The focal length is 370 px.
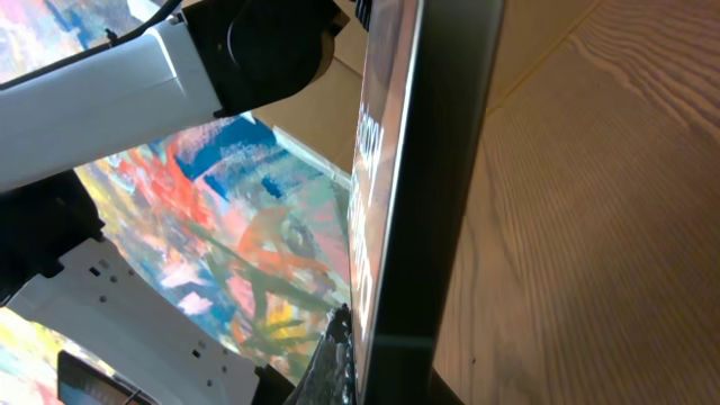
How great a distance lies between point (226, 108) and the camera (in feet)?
0.641

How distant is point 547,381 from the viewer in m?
0.269

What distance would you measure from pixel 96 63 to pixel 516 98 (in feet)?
1.991

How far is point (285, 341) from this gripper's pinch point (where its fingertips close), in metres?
1.279

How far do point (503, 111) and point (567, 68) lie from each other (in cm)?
13.1

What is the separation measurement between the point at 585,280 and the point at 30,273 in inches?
16.38

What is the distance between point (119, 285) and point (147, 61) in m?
0.202

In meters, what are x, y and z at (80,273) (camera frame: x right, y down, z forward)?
(-0.215, 0.057, 0.281)

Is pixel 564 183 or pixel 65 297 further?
pixel 564 183

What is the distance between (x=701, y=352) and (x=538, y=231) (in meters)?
0.185

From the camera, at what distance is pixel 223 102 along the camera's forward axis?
7.62 inches

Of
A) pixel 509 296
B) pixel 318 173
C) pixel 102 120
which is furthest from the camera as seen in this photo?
pixel 318 173

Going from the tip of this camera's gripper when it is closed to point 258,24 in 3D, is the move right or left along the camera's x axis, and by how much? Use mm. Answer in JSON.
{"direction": "left", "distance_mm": 48}

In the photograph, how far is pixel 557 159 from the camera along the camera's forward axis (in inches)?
16.60

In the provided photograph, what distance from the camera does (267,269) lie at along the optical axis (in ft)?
3.581

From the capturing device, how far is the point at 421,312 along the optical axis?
50mm

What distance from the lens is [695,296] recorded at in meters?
0.218

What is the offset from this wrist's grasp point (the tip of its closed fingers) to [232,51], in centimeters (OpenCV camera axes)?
(-6.2, -10.9, 8.6)

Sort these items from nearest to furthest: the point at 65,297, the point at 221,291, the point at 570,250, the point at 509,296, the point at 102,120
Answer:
the point at 102,120, the point at 65,297, the point at 570,250, the point at 509,296, the point at 221,291

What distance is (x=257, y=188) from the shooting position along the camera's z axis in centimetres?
93.8

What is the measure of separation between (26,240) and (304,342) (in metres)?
1.087

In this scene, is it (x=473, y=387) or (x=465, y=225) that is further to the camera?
(x=465, y=225)

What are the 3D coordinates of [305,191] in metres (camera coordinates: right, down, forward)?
(-0.128, -0.023, 0.912)

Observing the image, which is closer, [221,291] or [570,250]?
[570,250]

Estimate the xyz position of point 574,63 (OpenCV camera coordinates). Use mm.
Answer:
(311, -197, 518)

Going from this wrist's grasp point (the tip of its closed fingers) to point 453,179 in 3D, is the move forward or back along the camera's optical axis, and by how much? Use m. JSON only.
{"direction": "back", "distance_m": 0.051}

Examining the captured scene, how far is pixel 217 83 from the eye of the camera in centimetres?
18.9
